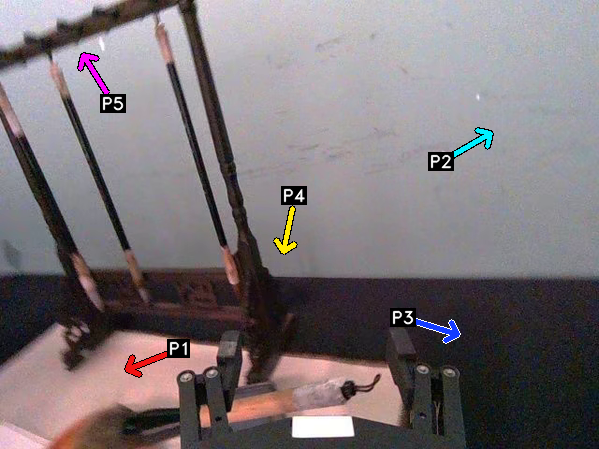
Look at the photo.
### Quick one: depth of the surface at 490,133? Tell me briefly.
Somewhere near 37.1 centimetres.

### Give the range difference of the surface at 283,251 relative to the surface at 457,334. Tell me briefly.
17.2 centimetres farther.

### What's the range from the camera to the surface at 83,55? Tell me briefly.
50.7 centimetres from the camera.

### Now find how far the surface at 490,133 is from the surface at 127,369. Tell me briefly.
Roughly 47.1 centimetres in a straight line.

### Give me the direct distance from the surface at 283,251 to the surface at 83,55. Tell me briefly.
Straight line: 38.9 centimetres.

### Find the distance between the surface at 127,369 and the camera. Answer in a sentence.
I'd estimate 41.8 centimetres.

